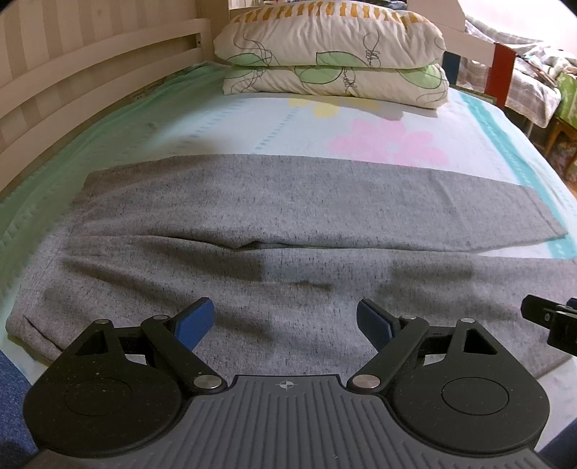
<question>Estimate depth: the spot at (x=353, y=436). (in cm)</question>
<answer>I'd estimate 4.4 centimetres.</answer>
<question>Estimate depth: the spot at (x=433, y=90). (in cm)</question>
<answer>I'd estimate 55.4 centimetres.</answer>
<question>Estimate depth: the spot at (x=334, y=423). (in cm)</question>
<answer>I'd estimate 4.8 centimetres.</answer>
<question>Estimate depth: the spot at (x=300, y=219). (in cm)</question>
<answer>I'd estimate 32.2 centimetres.</answer>
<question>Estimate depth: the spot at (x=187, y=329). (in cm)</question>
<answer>I'd estimate 10.5 centimetres.</answer>
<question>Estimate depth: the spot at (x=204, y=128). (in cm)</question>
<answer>I'd estimate 52.0 centimetres.</answer>
